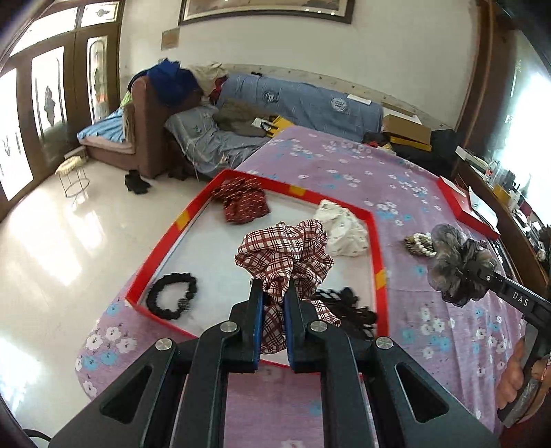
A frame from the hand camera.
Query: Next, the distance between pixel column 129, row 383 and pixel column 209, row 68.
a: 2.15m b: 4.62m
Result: a: 2.15m
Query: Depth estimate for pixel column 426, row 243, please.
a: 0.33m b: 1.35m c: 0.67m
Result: a: 0.33m
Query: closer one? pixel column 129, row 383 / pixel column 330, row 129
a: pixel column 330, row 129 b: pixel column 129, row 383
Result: b: pixel column 129, row 383
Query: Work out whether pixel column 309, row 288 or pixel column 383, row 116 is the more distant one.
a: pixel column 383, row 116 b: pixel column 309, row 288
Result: a: pixel column 383, row 116
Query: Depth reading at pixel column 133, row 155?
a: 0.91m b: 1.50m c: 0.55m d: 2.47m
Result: b: 1.50m
